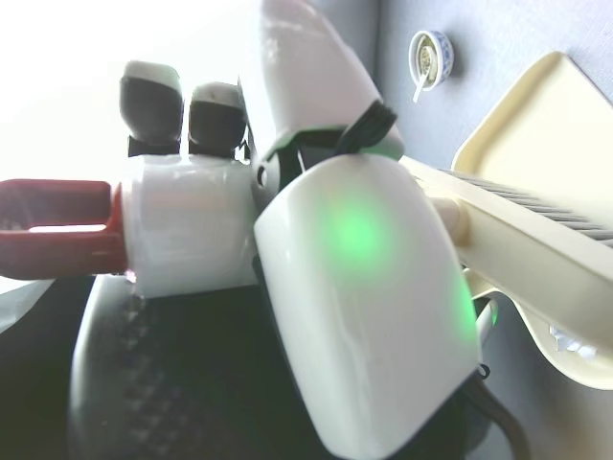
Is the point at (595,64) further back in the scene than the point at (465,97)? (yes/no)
No.
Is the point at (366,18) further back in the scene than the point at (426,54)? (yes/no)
Yes.
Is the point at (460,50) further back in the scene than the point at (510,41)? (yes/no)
Yes.
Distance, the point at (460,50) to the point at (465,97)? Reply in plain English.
Just about 33 mm.
